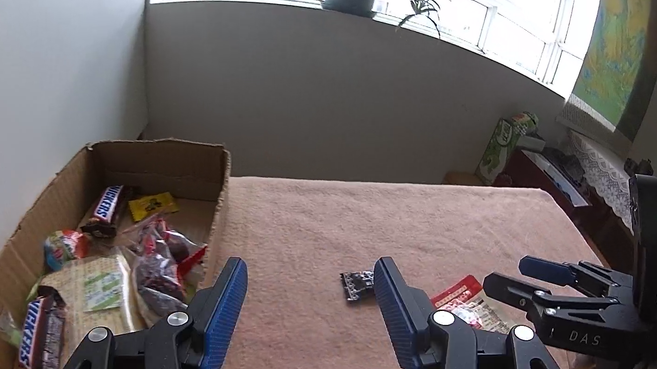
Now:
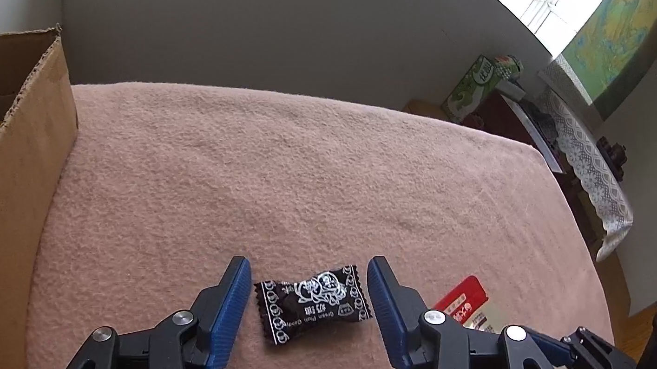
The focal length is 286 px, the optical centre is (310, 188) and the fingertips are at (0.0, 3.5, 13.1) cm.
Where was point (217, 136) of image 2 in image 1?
[312, 207]
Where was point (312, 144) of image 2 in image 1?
[365, 209]
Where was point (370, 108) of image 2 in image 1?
[402, 185]
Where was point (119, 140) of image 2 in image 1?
[256, 209]
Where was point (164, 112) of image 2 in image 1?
[279, 194]
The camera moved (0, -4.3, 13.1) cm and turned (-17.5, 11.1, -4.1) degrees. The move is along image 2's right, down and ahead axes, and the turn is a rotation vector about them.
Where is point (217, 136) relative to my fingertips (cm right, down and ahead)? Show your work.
Same point in image 1: (312, 207)
Lens distortion: too large to triangulate
Estimated depth ≈ 15.7 cm
Right of the camera ≈ -5.4 cm
Down from the camera ≈ -3.0 cm
Offset = (right, down, depth) - fingertips = (-5.4, -3.0, 15.7) - (0.0, 3.5, 13.1) = (-5.4, -6.5, 2.6) cm
Between the fingers? no
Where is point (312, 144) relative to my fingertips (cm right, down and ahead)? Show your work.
Same point in image 1: (365, 209)
Lens distortion: too large to triangulate
Estimated depth ≈ 18.1 cm
Right of the camera = (x - centre x) * depth / focal length = (312 - 310) * 18.1 / 286 = 0.1 cm
Down from the camera = (y - centre y) * depth / focal length = (144 - 188) * 18.1 / 286 = -2.8 cm
Offset = (right, down, depth) - fingertips = (0.1, -2.8, 18.1) - (0.0, 3.5, 13.1) = (0.1, -6.3, 5.0) cm
Between the fingers? no
